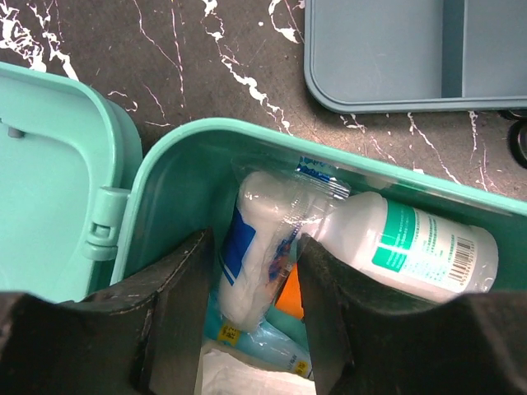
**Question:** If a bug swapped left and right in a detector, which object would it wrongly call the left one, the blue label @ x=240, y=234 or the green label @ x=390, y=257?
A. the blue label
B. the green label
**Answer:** B

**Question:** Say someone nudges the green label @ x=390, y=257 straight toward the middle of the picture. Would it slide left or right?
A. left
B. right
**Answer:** A

